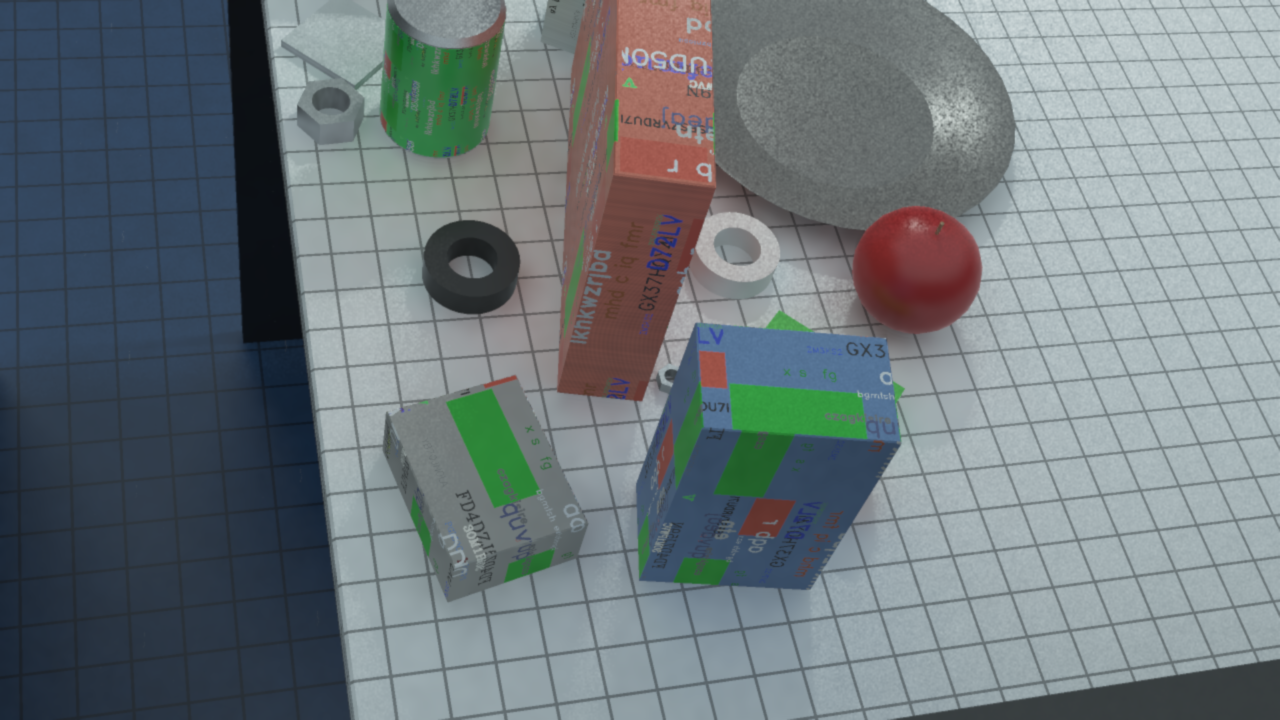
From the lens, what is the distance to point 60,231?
6.655ft

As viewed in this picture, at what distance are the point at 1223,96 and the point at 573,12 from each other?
0.52m

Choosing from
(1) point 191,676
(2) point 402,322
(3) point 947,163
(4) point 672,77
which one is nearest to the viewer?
(4) point 672,77

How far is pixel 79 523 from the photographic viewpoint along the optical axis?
1807mm

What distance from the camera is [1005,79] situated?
1.18 m

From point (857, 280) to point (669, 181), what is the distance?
0.25 meters

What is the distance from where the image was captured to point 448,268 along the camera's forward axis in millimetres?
962

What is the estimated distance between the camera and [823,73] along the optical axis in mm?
1142

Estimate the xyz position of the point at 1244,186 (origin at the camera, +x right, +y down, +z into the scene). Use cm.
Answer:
(45.3, -13.0, 116.4)

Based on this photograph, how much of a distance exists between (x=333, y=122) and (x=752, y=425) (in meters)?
0.40

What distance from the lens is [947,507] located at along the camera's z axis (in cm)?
95.4

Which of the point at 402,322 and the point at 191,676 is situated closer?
the point at 402,322

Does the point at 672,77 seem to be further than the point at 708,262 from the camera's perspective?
No

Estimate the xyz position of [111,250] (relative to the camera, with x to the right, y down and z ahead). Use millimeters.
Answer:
(-690, -143, 2027)

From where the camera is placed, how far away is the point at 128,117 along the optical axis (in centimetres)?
215.4

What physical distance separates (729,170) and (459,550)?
1.154 feet

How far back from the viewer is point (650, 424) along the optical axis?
0.95m
